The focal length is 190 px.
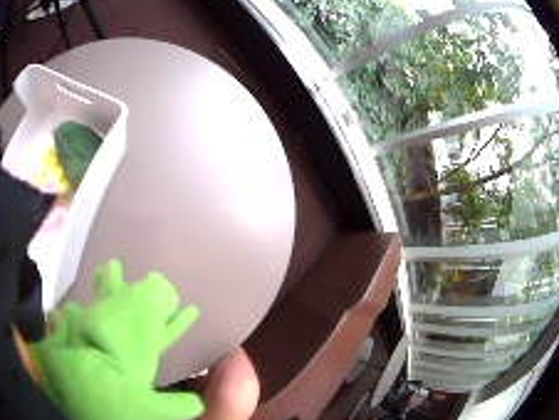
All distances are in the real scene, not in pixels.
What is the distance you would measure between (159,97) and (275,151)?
1.130ft

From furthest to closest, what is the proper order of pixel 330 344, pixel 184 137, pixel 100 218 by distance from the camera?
pixel 330 344
pixel 184 137
pixel 100 218

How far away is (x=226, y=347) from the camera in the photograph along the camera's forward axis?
16.39 inches

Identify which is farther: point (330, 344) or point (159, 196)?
point (330, 344)

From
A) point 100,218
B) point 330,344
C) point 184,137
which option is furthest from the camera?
point 330,344

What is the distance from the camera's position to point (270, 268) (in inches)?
20.07

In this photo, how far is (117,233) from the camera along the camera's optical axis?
0.287 metres

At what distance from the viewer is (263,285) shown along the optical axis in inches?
19.50

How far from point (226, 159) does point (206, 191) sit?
96 millimetres

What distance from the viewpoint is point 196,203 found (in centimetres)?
39.3

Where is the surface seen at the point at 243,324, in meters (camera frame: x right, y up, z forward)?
(-0.087, -0.311, 0.452)

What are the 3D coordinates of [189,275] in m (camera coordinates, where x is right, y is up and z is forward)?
(-0.196, -0.151, 0.377)

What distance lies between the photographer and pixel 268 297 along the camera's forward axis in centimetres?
50.5

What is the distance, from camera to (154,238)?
335 millimetres

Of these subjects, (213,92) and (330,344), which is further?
(330,344)

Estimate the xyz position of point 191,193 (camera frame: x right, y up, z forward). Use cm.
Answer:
(-19.5, 3.4, 38.6)

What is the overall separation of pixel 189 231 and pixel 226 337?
0.296 meters

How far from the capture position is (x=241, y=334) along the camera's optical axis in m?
0.445

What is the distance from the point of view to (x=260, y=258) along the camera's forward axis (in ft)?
1.610

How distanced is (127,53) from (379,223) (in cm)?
139.1

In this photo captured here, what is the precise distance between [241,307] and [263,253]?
0.511 ft

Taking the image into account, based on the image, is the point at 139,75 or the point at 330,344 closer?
the point at 139,75

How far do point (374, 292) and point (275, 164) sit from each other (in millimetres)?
796
